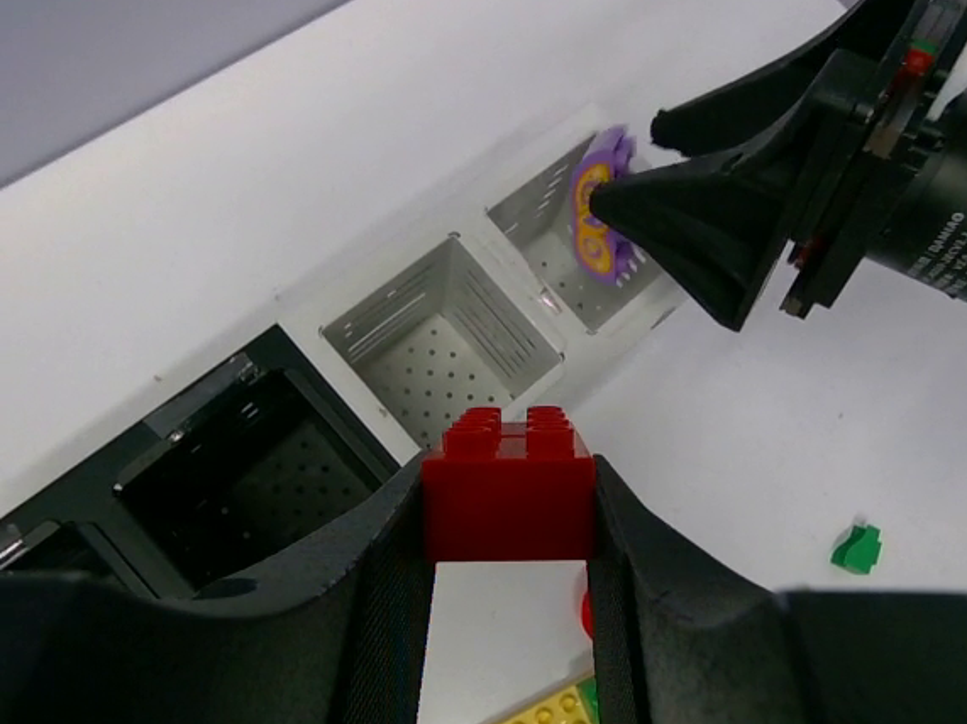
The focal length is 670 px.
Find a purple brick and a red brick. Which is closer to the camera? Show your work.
Purple brick: at (588, 246), depth ≈ 29.5 cm
Red brick: at (510, 479), depth ≈ 12.1 cm
Depths: 12.1 < 29.5
Closer to the camera: red brick
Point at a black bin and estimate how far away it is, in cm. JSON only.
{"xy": [239, 472], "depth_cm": 35.4}
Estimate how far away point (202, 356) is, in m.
0.39
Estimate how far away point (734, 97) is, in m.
0.26
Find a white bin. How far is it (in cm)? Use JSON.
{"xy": [444, 334], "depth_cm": 39.6}
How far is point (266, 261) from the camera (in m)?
0.41
